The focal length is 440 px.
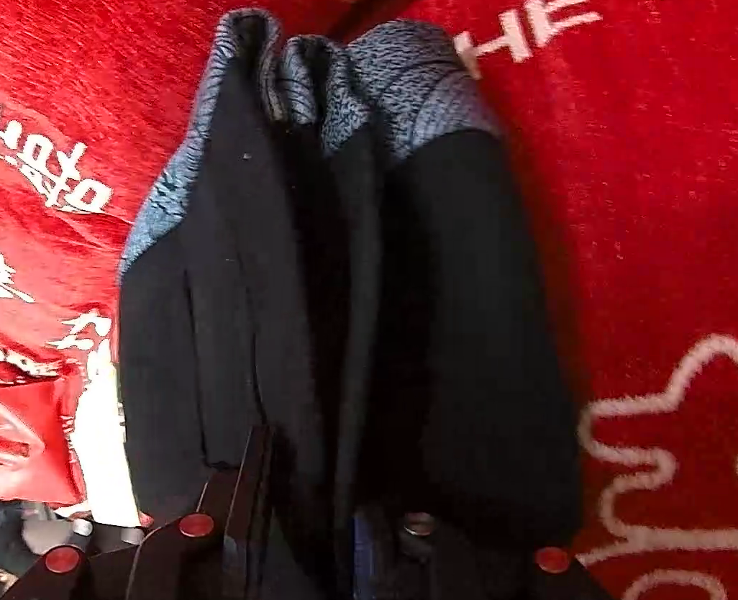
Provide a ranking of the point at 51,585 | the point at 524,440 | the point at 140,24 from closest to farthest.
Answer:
the point at 51,585 < the point at 524,440 < the point at 140,24

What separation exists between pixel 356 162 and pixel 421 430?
78 millimetres

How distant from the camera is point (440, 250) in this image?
12.3 centimetres

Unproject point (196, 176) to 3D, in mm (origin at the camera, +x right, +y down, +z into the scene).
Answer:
(-74, -55, 177)

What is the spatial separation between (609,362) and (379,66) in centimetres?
11.7

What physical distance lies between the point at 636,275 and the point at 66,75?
30.5 cm

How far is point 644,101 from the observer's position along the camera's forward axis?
113 mm

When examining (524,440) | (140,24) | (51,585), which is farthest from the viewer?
(140,24)

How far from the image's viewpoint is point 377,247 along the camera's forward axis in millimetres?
113

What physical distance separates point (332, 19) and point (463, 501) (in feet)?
0.713

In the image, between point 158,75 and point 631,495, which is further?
point 158,75

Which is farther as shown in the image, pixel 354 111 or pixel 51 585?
pixel 354 111

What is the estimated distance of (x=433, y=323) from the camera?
0.410 ft

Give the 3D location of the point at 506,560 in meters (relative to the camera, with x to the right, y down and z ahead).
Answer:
(0.029, 0.049, 0.073)

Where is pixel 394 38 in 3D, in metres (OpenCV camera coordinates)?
(0.011, -0.088, 0.131)

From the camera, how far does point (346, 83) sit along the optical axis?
12.7 centimetres

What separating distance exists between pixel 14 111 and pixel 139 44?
13.7 cm

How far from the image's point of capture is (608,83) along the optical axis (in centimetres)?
12.1

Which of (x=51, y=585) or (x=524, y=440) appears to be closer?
(x=51, y=585)

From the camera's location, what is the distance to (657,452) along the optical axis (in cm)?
10.8

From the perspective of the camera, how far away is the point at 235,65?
121 millimetres

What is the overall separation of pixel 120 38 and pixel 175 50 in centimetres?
3.4

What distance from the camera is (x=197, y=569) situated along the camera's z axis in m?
0.067
